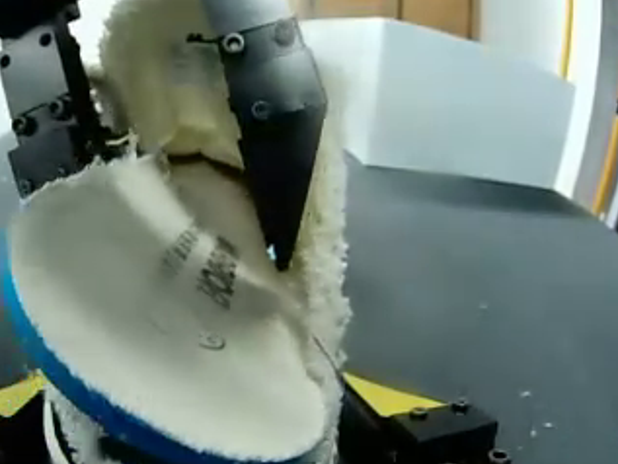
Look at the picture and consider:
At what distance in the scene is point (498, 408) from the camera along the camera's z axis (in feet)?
0.458

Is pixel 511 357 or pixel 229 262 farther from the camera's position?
pixel 511 357

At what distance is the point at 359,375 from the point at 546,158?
17.54 inches

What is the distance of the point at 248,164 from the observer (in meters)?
0.097

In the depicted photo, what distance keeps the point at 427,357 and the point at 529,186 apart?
0.396m

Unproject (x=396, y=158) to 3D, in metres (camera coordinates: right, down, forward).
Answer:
(0.090, -0.072, 0.405)

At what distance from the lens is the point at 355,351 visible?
158mm

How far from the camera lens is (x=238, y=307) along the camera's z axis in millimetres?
76

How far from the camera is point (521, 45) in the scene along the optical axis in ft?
4.445

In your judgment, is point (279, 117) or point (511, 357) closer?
point (279, 117)

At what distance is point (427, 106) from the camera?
0.386 meters

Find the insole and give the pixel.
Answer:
(162,305)

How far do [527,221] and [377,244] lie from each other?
0.190 meters

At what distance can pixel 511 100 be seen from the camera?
406mm

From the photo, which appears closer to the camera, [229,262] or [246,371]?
[246,371]

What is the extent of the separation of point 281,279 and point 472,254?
7.89 inches

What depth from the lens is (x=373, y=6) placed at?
4.385 ft

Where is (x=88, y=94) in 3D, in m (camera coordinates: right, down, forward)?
(-0.060, -0.040, 0.099)
